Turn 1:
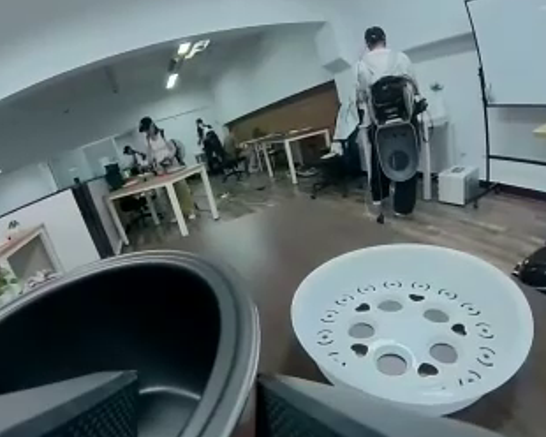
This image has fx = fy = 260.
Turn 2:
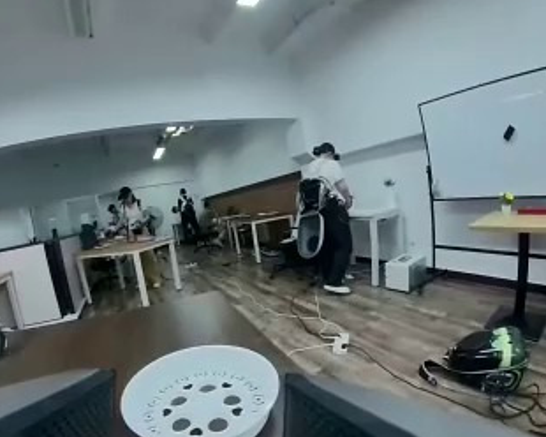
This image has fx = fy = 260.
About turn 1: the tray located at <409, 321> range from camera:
0.26 m
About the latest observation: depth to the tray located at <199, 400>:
0.33 m
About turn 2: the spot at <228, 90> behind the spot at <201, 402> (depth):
2.92 m
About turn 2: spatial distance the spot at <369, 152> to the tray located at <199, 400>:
3.25 m
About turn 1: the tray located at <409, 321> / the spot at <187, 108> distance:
5.88 m
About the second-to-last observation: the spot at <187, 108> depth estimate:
5.26 m
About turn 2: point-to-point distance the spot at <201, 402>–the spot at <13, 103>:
3.46 m
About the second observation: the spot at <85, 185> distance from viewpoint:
4.59 m
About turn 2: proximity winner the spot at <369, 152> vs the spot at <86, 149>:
the spot at <369, 152>
